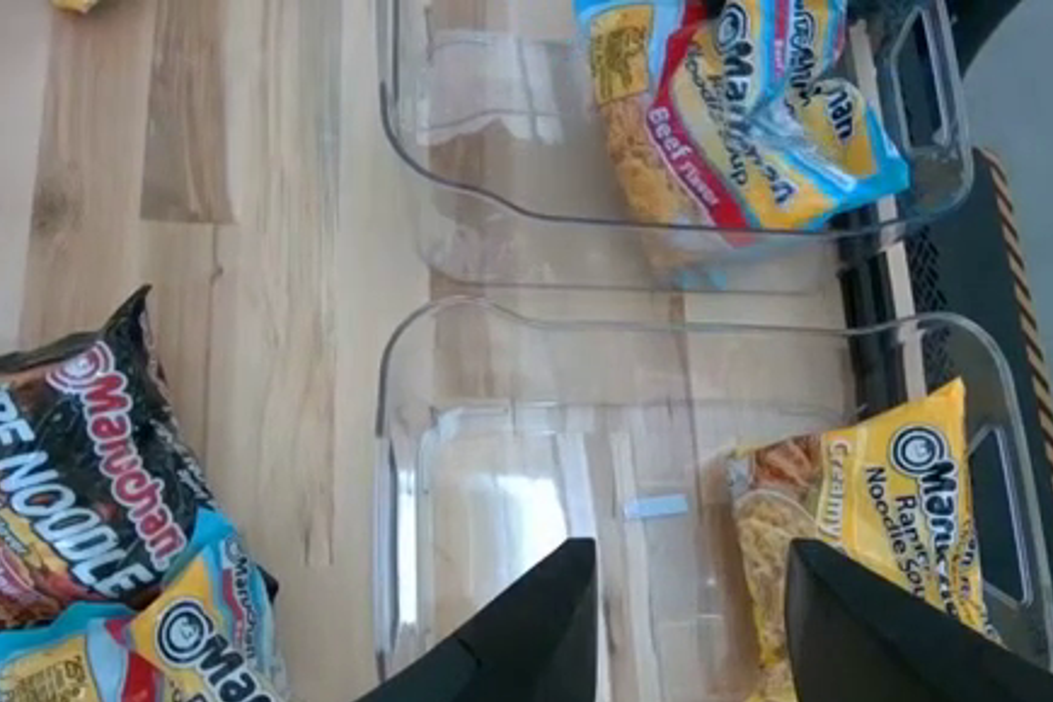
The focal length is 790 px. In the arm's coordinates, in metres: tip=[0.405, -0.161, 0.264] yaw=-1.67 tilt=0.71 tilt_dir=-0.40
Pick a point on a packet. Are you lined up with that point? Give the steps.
Packet: pixel (20, 463)
Going straight down, the gripper lands at: (499, 661)
Gap right in the picture ≈ -0.182 m
Gap up in the picture ≈ 0.062 m
Picture right, in the arm's axes = (cos(yaw), sin(yaw)) = (cos(-1.67), sin(-1.67)) = (-0.099, -0.995)
Picture up, in the arm's axes = (-sin(yaw), cos(yaw)) = (0.995, -0.099)
Move = gap right · picture right + gap up · picture up = -0.182 · (-0.099, -0.995) + 0.062 · (0.995, -0.099) = (0.080, 0.175) m
Target = tip + move = (0.405, -0.161) + (0.080, 0.175) = (0.485, 0.014) m
Distance to move = √(0.080² + 0.175²) = 0.192 m
Lined up (within 0.02 m)? 0.192 ≥ 0.02, so no
